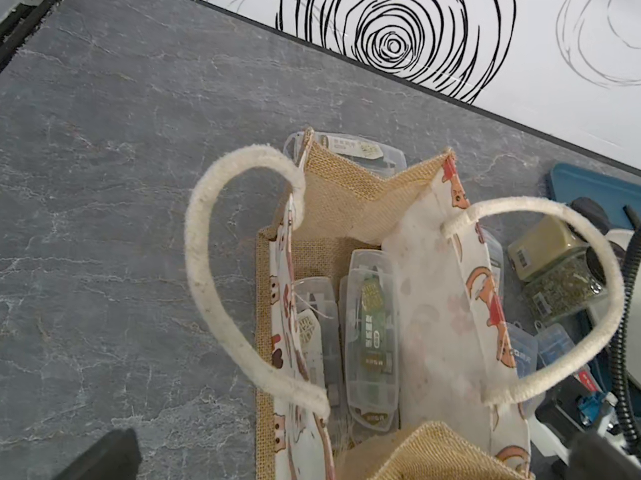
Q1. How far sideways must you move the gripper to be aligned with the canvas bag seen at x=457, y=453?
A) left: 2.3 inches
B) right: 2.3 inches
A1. B

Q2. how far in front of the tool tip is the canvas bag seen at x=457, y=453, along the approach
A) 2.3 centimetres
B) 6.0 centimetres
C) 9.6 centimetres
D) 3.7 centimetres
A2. C

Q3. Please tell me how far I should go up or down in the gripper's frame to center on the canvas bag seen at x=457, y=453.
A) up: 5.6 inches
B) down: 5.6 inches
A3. B

